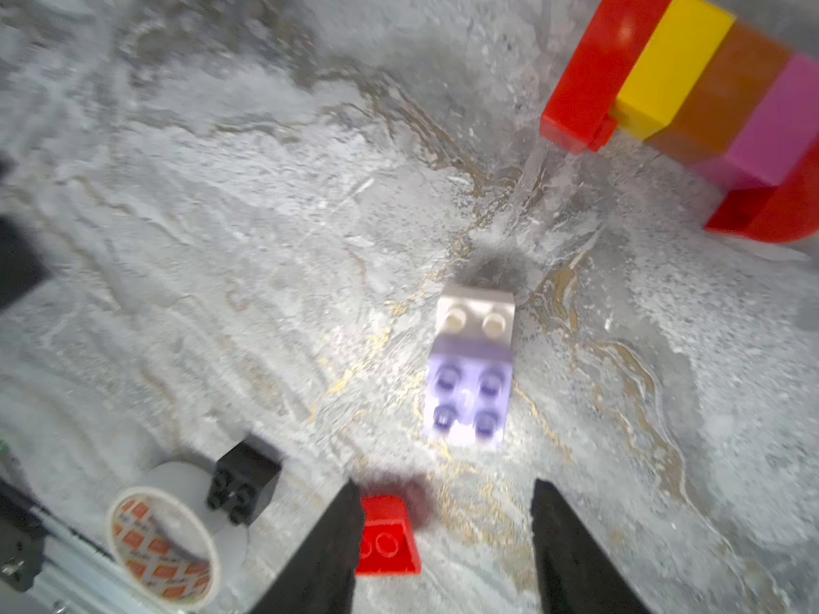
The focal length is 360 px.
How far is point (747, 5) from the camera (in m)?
0.13
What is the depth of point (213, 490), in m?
0.22
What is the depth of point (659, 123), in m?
0.12
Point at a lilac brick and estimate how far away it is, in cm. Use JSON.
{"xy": [806, 94], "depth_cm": 11.0}
